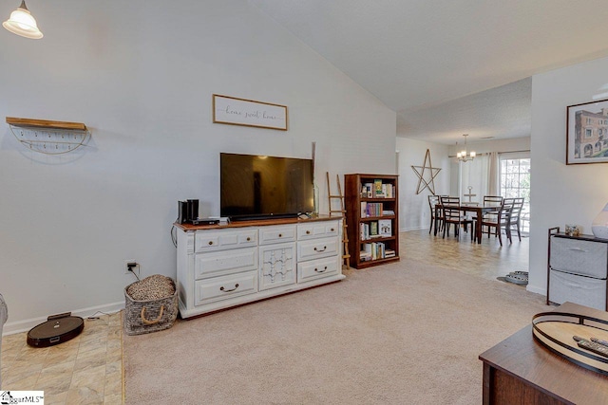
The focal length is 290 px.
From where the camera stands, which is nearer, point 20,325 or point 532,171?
point 20,325

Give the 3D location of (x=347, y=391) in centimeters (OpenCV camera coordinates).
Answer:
(23, 103, 155)

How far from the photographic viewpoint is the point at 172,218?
2834 millimetres

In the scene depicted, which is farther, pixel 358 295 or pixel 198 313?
pixel 358 295

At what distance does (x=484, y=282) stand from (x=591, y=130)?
1.80 metres

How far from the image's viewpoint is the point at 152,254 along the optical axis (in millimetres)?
2764

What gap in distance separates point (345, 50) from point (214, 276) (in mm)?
3038

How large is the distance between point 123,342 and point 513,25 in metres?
4.05

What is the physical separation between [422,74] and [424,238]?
3.79 meters

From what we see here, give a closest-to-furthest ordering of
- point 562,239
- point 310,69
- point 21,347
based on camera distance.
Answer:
point 21,347 → point 562,239 → point 310,69

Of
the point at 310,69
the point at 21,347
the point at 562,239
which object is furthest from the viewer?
the point at 310,69

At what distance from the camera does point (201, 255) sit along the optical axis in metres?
2.44

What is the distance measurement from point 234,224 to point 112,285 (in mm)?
1245

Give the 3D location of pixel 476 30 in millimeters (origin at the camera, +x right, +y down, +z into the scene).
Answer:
(1603, -1598, 2660)

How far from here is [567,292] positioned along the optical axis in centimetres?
257

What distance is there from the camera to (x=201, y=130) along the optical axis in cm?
296

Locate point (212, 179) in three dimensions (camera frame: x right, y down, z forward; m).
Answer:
(-0.97, -0.24, 3.04)

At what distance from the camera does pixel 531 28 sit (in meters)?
2.45

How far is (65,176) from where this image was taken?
2410 millimetres

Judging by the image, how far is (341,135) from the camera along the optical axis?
4.02 m

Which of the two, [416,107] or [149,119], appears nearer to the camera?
[149,119]

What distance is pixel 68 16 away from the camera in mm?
2396

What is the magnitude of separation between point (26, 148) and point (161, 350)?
193cm
